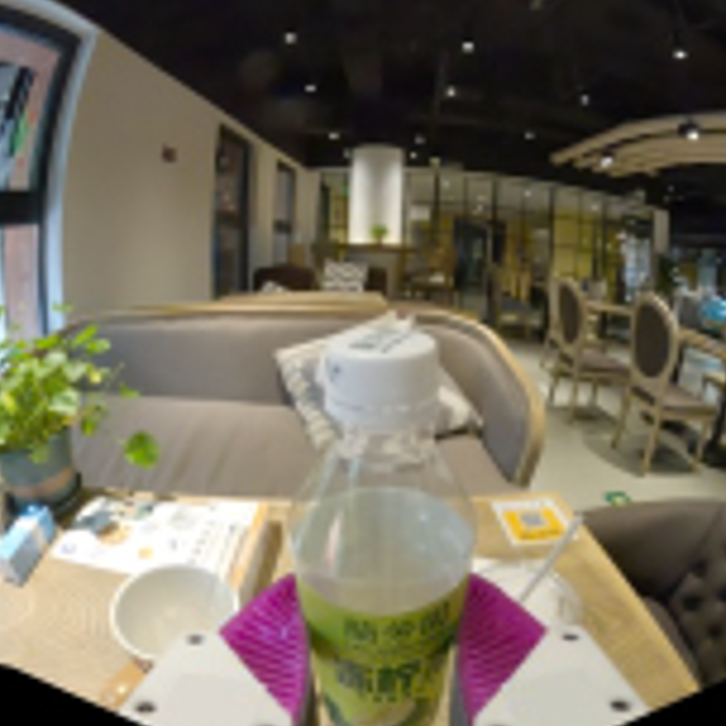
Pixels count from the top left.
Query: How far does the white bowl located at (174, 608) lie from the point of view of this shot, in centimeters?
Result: The camera is 22.1cm from the white bowl located at (174, 608).
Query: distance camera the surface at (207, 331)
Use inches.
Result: I'd estimate 56.0in.
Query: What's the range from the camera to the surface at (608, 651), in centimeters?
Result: About 27.0cm.
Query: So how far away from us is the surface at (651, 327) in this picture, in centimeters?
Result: 181.1cm or so.
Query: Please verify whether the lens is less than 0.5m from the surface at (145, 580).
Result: Yep
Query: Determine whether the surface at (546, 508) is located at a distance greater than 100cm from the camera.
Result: Nope
